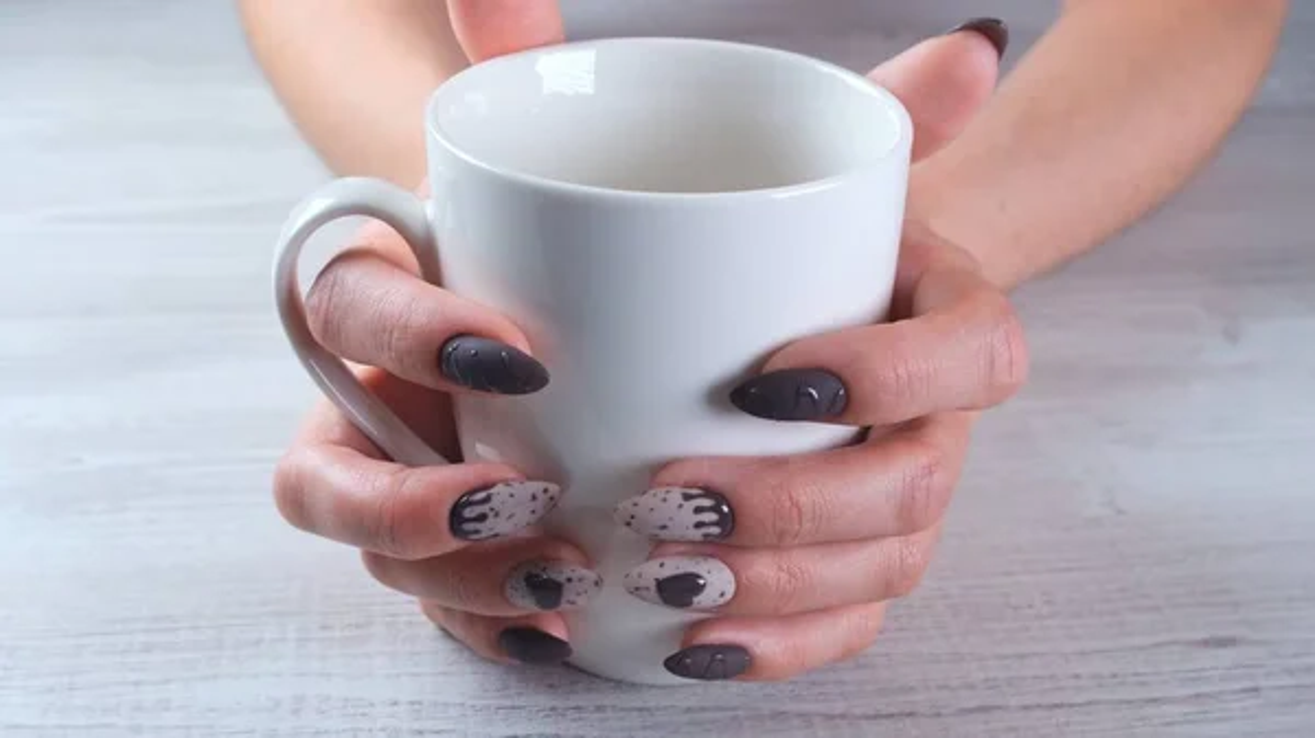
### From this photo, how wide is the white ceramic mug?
My estimate is 8.8 centimetres.

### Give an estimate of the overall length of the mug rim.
close to 8.5 centimetres

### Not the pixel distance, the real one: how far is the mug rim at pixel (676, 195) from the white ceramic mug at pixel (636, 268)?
Looks like 1.4 centimetres.

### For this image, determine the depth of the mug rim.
Roughly 35.0 centimetres from the viewpoint.

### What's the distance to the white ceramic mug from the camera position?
I'd estimate 35.4 centimetres.

